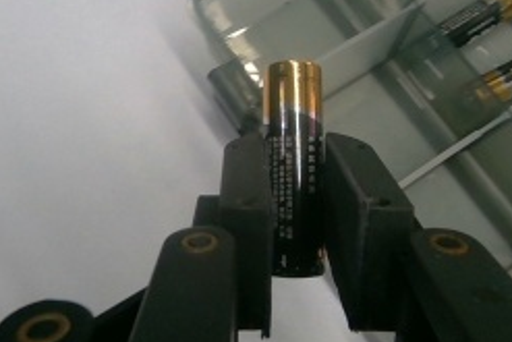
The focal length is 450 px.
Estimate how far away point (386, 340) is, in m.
0.17
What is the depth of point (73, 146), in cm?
19.1
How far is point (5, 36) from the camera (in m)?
0.21
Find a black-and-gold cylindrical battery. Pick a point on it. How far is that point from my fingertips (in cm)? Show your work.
Where the fingertips would meet: at (287, 179), depth ≈ 11.2 cm
Black-and-gold cylindrical battery: at (291, 90), depth ≈ 9.0 cm
Forward = object depth − fingertip depth = 9.0 − 11.2 = -2.2 cm
Right of the fingertips ≈ -0.1 cm
Down from the fingertips ≈ -1.9 cm
Distance = √(forward² + right² + down²) = √((-2.2)² + (-0.1)² + (-1.9)²) = 2.9 cm
